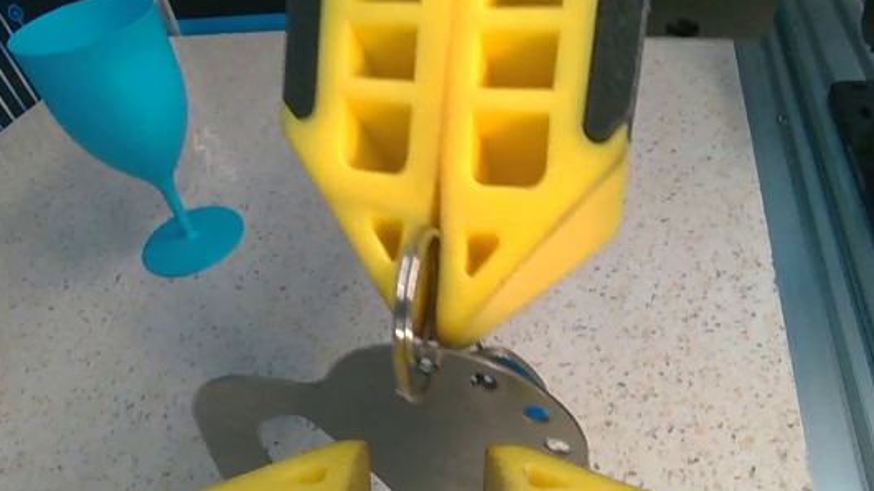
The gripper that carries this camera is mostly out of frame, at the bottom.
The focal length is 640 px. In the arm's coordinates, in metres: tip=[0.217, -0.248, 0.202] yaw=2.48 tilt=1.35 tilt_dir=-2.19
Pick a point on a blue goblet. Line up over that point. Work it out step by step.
Blue goblet: pixel (96, 55)
Where the gripper would land: below the image
Offset right in the image ~ -0.178 m
Offset up in the image ~ 0.262 m
Image right, in the arm's axes = (cos(yaw), sin(yaw)) = (cos(2.48), sin(2.48)) = (-0.789, 0.614)
Image up, in the arm's axes = (-sin(yaw), cos(yaw)) = (-0.614, -0.789)
Move = offset right * image right + offset up * image up = -0.178 * (-0.789, 0.614) + 0.262 * (-0.614, -0.789) = (-0.020, -0.316) m
New position = tip + move = (0.217, -0.248) + (-0.020, -0.316) = (0.197, -0.564) m
Length of the move = sqrt((-0.020)**2 + (-0.316)**2) = 0.317 m
Lined up to begin with (within 0.02 m)? 0.317 >= 0.02, so no
